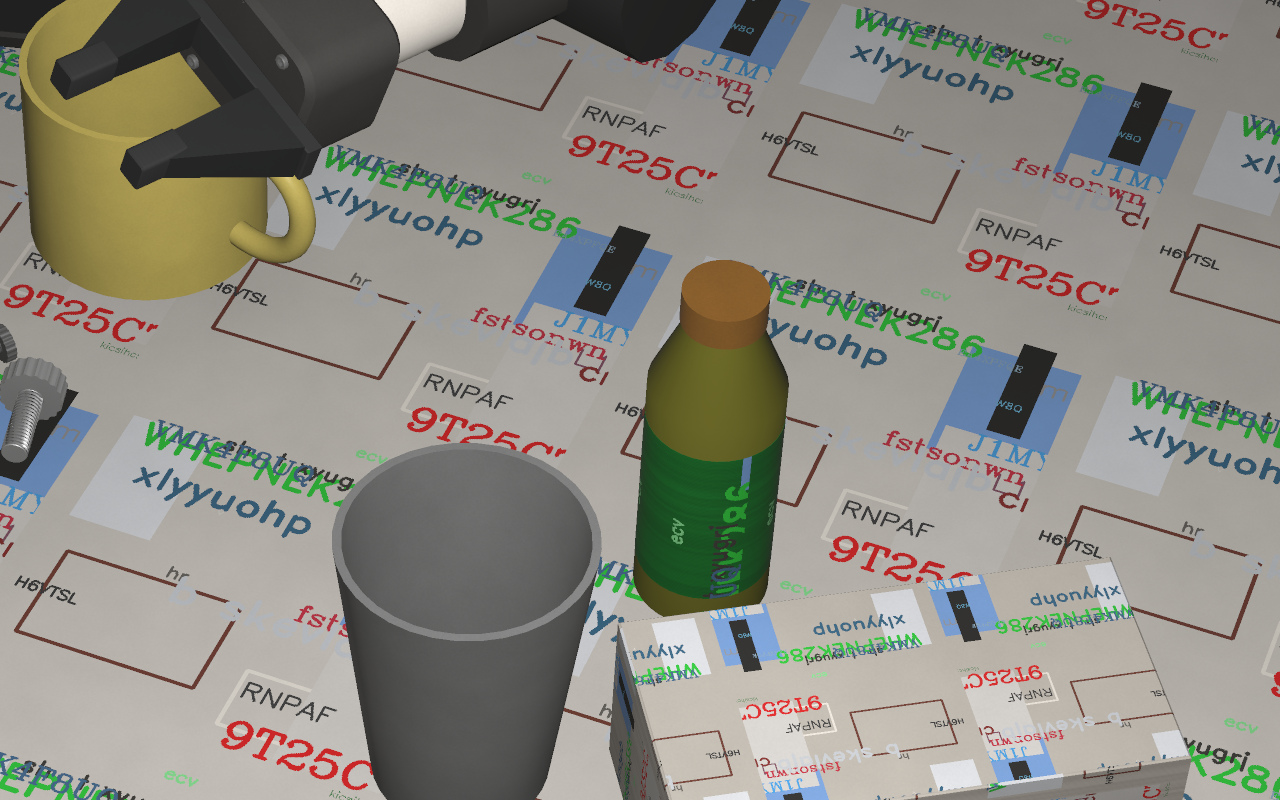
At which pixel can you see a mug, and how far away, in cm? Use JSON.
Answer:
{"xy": [99, 203], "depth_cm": 156.1}

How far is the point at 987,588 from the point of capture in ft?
4.66

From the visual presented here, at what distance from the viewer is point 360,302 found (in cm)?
159.9

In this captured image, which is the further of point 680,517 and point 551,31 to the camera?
point 551,31

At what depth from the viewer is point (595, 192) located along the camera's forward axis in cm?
164.9

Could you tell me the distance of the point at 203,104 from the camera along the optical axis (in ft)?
5.36

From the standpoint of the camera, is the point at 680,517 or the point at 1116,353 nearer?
the point at 680,517

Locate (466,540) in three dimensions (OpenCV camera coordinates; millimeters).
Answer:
(-59, 47, 1417)

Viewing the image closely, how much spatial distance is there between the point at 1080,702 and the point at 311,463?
0.32 meters

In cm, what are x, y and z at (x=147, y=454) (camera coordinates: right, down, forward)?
(-18.0, 2.0, 153.7)

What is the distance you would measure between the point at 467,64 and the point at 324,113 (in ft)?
1.16

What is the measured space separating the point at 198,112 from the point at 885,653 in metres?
0.40

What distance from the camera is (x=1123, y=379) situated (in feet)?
5.22

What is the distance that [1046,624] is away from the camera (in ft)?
4.63

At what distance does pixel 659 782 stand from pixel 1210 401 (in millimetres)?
328

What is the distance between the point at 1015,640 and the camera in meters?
1.40

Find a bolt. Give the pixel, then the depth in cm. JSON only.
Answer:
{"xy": [29, 402], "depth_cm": 153.1}

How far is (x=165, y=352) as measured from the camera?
1575mm

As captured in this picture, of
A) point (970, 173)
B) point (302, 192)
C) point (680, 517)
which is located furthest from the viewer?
point (970, 173)
